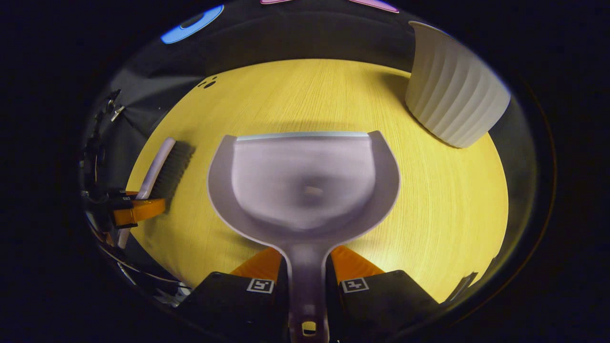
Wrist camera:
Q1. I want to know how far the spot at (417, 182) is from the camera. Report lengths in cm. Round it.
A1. 16 centimeters.

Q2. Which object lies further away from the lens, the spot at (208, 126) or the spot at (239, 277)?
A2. The spot at (208, 126).

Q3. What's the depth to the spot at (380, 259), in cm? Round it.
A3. 12 centimeters.

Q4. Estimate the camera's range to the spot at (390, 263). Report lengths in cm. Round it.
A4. 12 centimeters.

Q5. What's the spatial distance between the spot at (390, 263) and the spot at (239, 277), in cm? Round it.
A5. 15 centimeters.

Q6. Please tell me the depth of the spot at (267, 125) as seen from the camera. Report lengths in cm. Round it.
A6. 23 centimeters.

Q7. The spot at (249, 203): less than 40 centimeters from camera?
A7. Yes.

